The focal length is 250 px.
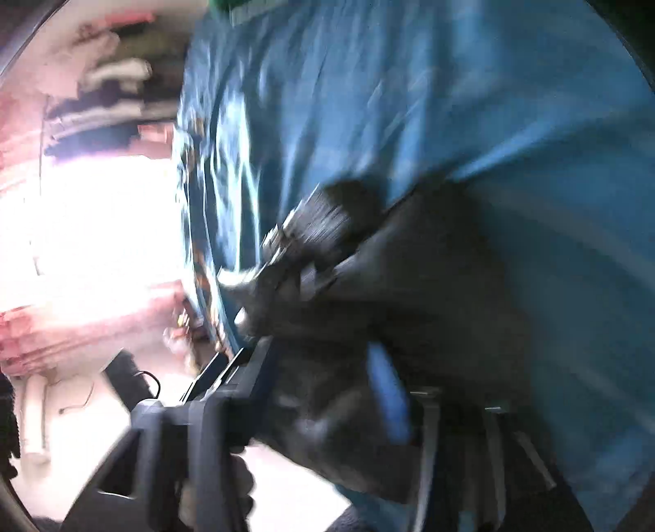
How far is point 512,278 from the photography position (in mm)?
113

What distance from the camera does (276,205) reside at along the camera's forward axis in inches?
10.07

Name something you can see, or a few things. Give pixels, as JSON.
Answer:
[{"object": "jacket", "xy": [409, 266]}, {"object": "bedspread", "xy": [450, 102]}]

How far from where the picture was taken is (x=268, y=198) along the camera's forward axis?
25.9 centimetres

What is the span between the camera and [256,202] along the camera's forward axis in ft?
0.890
